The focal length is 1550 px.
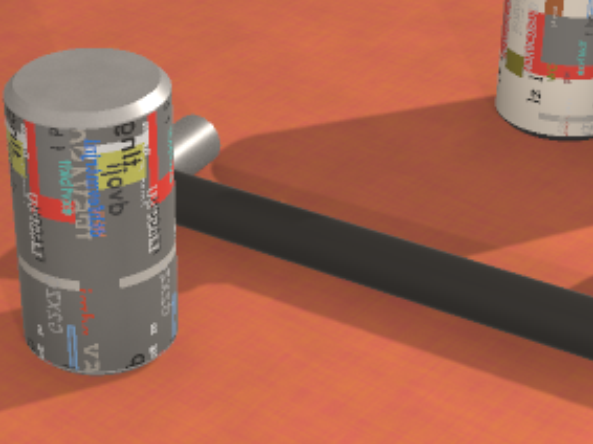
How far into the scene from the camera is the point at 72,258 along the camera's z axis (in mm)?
604

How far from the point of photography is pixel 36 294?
2.042 feet

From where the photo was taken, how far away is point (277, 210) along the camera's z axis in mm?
705

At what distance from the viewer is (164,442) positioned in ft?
1.976

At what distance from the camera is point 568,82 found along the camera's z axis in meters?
0.797
